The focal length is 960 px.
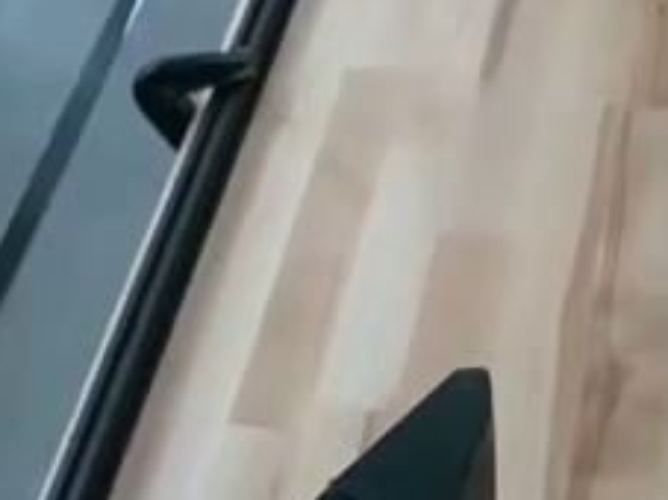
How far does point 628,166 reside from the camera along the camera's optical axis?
462 mm

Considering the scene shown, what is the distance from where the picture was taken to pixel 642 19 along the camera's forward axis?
1.651 feet

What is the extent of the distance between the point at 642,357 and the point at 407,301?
0.123 m

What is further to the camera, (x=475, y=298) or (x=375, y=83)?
(x=375, y=83)

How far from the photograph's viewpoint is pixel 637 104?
478 millimetres

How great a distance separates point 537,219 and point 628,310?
0.071 metres

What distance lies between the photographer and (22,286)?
1896 millimetres

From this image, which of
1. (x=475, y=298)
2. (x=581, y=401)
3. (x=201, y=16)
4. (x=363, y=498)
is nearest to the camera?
(x=363, y=498)

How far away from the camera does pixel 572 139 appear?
1.590 feet

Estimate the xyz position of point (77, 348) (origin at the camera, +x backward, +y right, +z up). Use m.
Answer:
(-1.756, -0.430, -0.171)

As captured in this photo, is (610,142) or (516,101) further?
(516,101)

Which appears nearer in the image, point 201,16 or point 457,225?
point 457,225

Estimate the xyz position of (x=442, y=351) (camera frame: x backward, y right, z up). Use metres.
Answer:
(-0.456, 0.053, -0.049)

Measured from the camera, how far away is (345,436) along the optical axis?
0.457 metres

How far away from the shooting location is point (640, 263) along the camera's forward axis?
43.3 cm

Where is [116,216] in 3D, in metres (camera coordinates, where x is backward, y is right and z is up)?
(-1.883, -0.393, 0.063)

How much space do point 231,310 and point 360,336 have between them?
8.0 cm

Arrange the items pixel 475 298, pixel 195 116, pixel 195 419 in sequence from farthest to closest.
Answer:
pixel 195 116 → pixel 195 419 → pixel 475 298

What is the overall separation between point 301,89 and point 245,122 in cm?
3.8

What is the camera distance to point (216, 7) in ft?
6.824

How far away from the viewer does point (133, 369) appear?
1.699 ft

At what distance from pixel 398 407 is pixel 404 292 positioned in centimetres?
6.1

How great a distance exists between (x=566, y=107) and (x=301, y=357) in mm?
190
